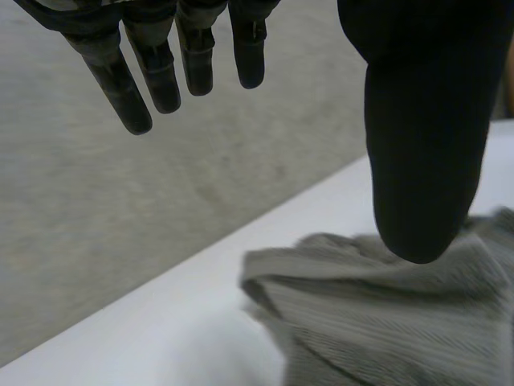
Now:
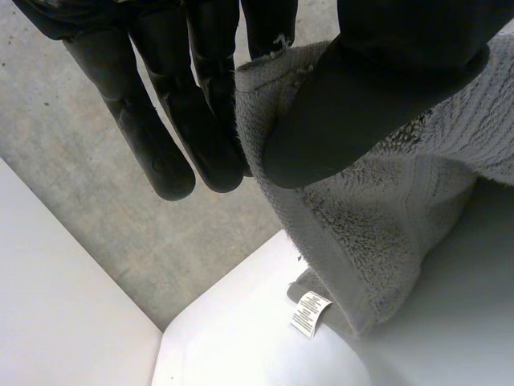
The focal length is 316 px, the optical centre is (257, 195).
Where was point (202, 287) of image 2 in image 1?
out of view
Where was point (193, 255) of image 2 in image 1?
out of view
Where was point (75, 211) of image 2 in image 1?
out of view
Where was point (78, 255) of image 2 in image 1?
out of view
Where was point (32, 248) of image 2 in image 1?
out of view
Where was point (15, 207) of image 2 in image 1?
out of view
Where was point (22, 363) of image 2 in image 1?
out of view
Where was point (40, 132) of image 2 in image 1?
out of view
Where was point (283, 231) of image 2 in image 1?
[101, 312]
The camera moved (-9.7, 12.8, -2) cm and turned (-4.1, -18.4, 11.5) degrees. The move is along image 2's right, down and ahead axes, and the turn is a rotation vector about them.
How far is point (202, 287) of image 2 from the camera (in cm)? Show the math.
Match in image 1: out of view, so can't triangulate
Estimated depth ≈ 65.4 cm
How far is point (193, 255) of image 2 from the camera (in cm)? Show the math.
Match in image 1: out of view, so can't triangulate
Estimated depth ≈ 64.7 cm
